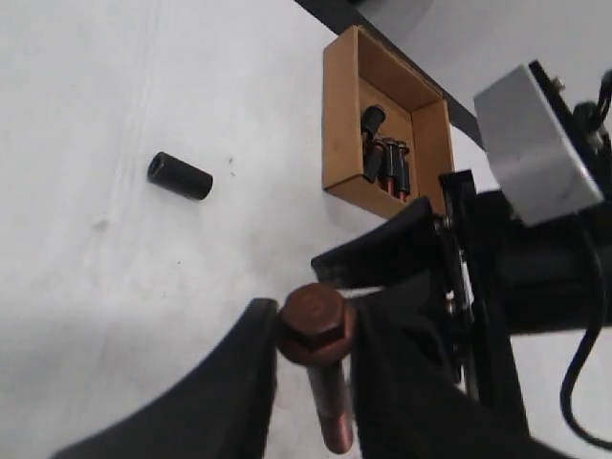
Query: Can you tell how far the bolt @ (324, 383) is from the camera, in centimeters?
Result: roughly 12.2 centimetres
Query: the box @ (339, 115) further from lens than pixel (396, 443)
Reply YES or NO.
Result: YES
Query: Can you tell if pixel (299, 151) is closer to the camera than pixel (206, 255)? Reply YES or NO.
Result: NO
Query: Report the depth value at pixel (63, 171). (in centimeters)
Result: roughly 24.5 centimetres
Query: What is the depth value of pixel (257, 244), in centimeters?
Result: roughly 32.0 centimetres
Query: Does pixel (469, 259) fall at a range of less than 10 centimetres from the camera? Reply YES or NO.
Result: NO
